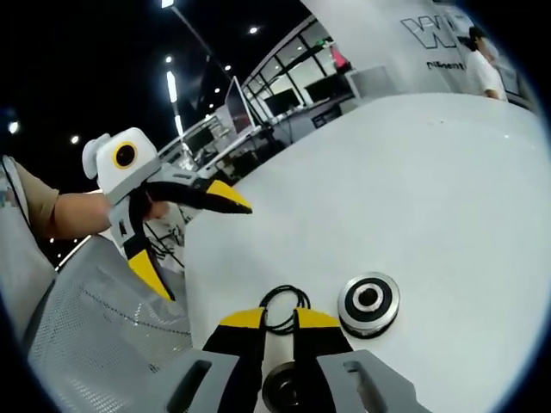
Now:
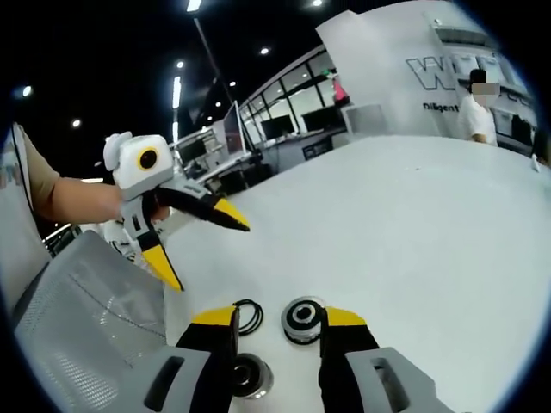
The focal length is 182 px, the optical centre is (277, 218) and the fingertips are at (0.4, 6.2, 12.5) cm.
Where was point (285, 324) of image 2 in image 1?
[343, 314]
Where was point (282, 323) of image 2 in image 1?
[340, 311]
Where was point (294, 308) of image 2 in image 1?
[354, 291]
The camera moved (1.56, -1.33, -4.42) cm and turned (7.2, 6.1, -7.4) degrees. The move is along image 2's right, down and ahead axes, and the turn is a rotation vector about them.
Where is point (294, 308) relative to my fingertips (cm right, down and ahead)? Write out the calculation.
Same point in image 1: (354, 291)
Lens distortion: too large to triangulate
Estimated depth ≈ 14.6 cm
Right of the camera ≈ 1.5 cm
Down from the camera ≈ 8.0 cm
From the fingertips = (right, down, depth) - fingertips = (1.5, 8.0, 14.6) - (0.4, 6.2, 12.5) = (1.1, 1.8, 2.1) cm
If I closed now, would that point be between the fingertips? no
